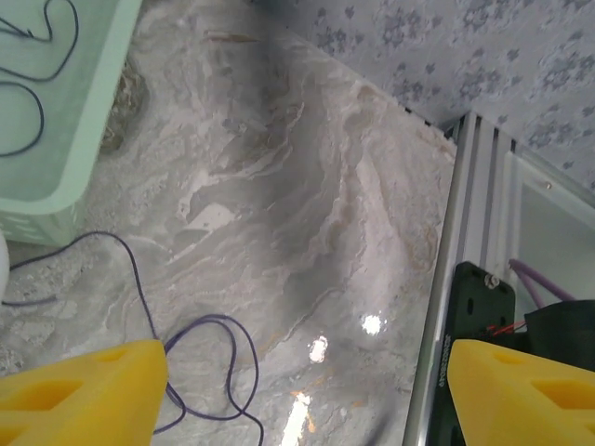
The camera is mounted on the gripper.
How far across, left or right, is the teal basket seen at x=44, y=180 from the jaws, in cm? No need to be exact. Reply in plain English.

My estimate is 17 centimeters left.

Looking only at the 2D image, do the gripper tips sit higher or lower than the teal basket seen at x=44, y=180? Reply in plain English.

In the 2D image, the gripper tips appear lower than the teal basket seen at x=44, y=180.

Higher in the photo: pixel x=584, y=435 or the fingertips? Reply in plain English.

In the photo, the fingertips appear higher than pixel x=584, y=435.

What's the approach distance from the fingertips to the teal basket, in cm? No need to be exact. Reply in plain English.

Approximately 15 centimeters.

